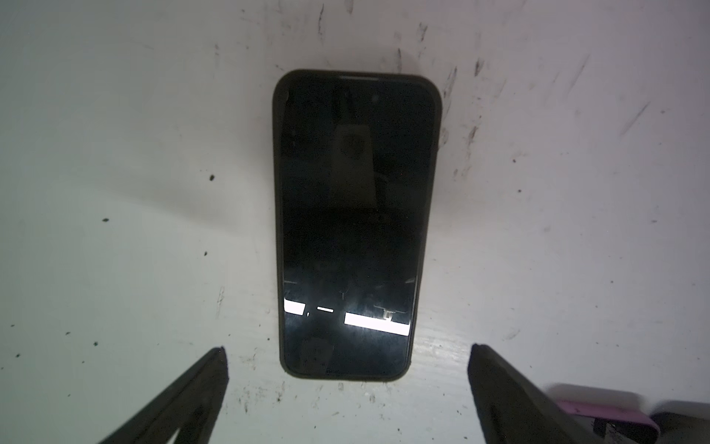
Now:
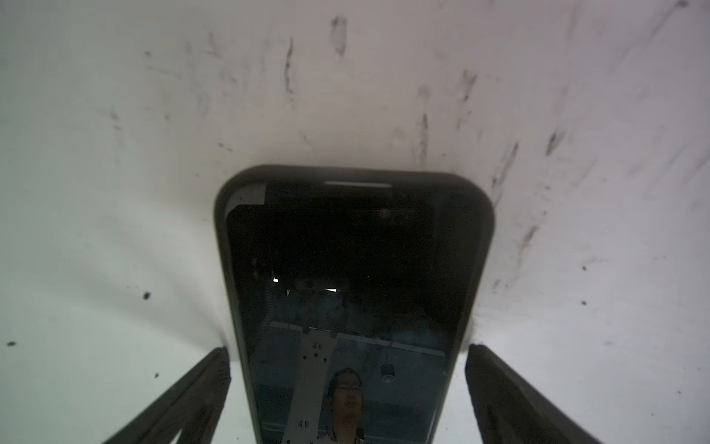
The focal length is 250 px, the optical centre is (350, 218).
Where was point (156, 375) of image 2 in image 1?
[205, 254]
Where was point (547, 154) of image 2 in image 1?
[475, 75]
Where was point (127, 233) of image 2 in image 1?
[207, 127]
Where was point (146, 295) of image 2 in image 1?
[212, 177]
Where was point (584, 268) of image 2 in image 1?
[514, 160]
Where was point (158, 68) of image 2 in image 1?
[247, 19]
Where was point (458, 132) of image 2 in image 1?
[419, 60]
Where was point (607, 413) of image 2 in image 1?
[559, 304]
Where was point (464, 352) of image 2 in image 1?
[438, 237]
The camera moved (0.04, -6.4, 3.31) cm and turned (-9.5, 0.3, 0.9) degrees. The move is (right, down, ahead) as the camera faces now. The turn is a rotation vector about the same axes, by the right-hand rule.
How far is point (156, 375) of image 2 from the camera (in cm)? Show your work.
Same point in image 1: (205, 254)
Lens distortion: small, but non-square pixels can throw off triangulation
Estimated depth: about 10.3 cm
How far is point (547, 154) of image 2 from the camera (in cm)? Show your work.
Same point in image 1: (475, 75)
Lens distortion: small, but non-square pixels can throw off triangulation
Estimated depth: about 7.1 cm
